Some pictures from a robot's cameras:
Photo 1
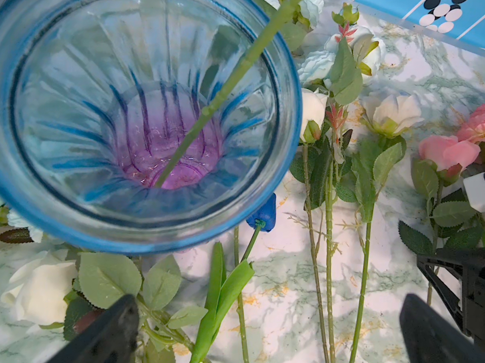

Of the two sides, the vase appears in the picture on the left.
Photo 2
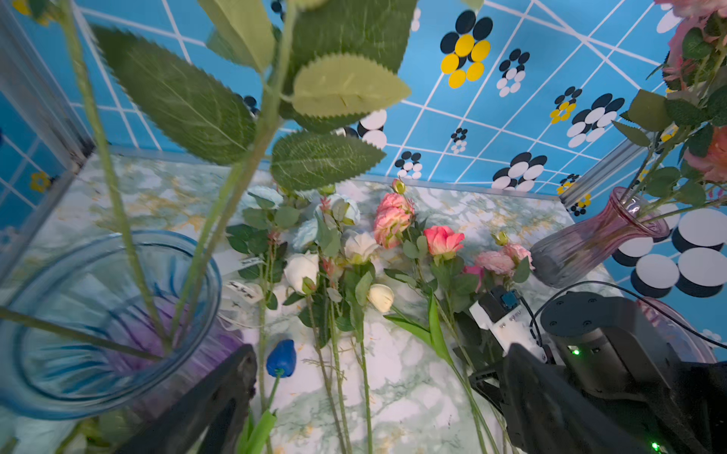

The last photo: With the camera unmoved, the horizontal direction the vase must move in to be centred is left.
